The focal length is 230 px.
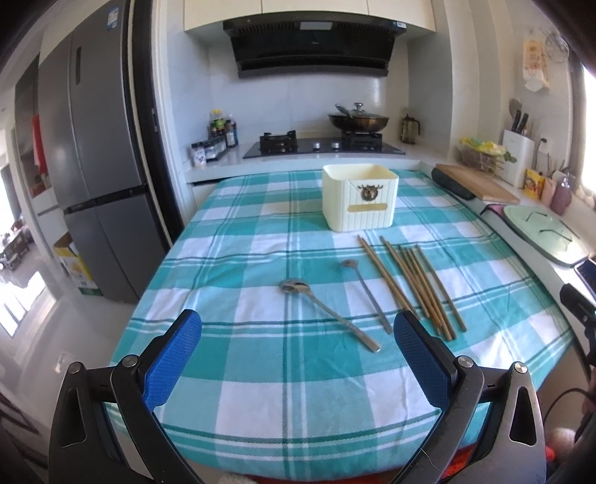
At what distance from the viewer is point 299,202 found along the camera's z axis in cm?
65.8

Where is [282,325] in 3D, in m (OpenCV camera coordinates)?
(-0.020, 0.114, 0.319)

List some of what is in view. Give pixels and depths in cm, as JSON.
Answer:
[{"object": "checkered tabletop", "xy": [238, 376], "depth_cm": 25.1}]

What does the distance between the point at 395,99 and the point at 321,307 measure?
4.763 ft

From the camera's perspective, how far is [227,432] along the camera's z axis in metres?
0.185

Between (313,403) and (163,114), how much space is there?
37.72 inches

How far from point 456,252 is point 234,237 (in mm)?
509

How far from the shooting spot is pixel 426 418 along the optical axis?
0.175m

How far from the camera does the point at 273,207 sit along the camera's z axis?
0.642m

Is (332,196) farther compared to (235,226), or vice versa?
(235,226)

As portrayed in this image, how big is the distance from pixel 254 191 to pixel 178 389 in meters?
0.645

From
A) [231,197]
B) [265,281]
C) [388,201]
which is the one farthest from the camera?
[231,197]

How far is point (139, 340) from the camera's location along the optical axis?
28.9 cm

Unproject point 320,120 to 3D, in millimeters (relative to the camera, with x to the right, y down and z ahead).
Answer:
(147, -776, 1262)

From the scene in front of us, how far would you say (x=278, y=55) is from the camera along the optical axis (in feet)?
2.996

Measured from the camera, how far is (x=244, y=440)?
17.7 centimetres

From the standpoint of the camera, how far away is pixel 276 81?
111.4 cm

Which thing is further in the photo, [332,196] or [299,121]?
[299,121]
